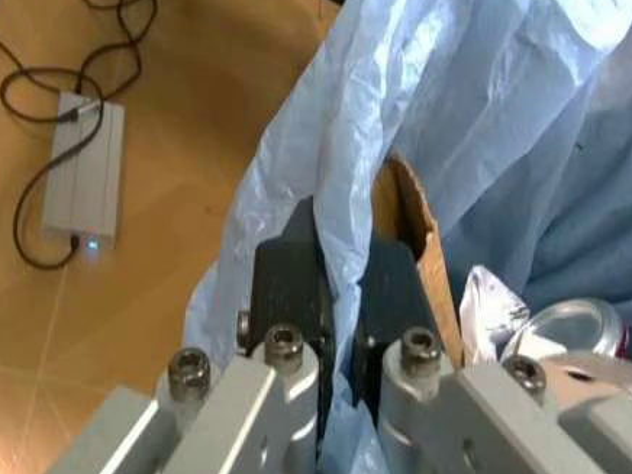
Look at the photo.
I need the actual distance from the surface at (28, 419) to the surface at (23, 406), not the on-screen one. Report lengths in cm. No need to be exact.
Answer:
About 2 centimeters.
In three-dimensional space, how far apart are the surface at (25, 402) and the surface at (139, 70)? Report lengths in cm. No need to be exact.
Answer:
About 63 centimeters.
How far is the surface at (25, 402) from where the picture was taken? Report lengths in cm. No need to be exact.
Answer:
About 75 centimeters.
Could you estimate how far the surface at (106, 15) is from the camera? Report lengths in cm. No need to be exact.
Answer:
About 113 centimeters.
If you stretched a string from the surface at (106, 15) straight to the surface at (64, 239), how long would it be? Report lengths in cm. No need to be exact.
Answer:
About 49 centimeters.
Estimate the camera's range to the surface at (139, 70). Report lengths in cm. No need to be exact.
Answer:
About 112 centimeters.
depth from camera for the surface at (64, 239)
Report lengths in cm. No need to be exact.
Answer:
About 88 centimeters.
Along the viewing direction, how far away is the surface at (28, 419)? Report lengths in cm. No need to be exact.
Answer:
About 75 centimeters.
